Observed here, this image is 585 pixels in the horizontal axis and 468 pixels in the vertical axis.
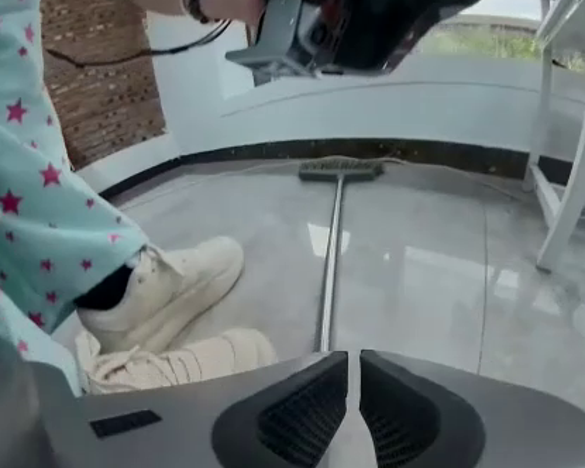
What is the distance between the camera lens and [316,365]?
3.38 inches

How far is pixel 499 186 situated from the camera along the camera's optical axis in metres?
0.377

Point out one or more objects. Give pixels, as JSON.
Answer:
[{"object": "handle", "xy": [330, 264]}]

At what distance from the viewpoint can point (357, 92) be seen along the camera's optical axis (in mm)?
633

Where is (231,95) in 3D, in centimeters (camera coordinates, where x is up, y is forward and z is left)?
(84.5, 121.7, 40.8)

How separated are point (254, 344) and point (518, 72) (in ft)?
2.613

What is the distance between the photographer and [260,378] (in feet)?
0.246

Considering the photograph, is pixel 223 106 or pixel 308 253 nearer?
pixel 308 253

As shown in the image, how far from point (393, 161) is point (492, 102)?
38.0 centimetres

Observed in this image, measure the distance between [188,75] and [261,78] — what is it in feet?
1.817

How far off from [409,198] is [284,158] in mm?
791

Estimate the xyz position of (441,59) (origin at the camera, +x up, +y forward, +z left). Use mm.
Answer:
(507, 402, -381)

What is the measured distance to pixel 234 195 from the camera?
2.203 feet

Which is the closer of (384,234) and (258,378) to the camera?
(258,378)

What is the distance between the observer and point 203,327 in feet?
0.767

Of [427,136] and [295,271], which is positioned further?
[427,136]

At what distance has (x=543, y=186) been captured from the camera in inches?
8.74

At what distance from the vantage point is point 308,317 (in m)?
0.212
